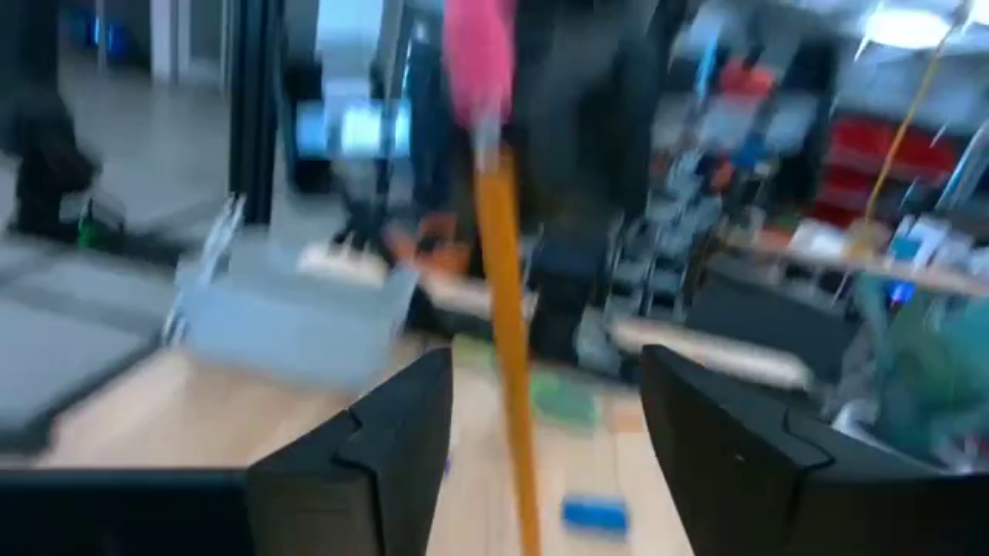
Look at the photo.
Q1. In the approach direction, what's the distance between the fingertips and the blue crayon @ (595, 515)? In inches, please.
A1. About 7.6 in.

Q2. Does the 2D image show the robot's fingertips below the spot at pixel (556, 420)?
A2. No.

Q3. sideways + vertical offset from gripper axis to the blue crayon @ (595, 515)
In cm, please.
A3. 6.3 cm right, then 24.2 cm down.

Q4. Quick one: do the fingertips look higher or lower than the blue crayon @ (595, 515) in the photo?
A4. Higher.

